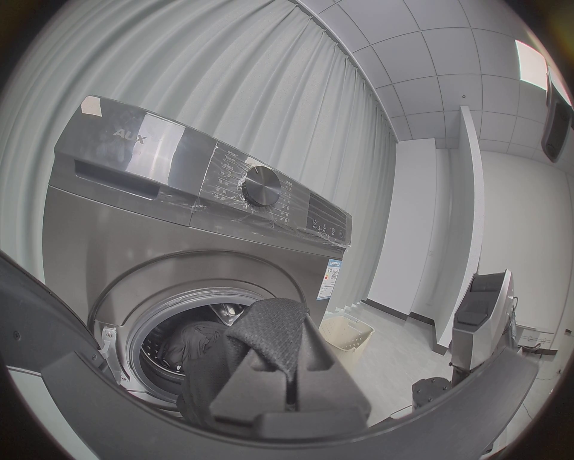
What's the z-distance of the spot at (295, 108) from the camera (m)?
Roughly 0.884 m
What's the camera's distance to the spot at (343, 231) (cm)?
Roughly 37.9 cm
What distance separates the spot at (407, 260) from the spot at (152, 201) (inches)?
Roughly 104.4 in
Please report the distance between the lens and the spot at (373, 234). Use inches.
Roughly 73.9 in
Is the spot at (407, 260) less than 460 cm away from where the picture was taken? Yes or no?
Yes
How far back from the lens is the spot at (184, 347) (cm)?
Roughly 31.6 cm
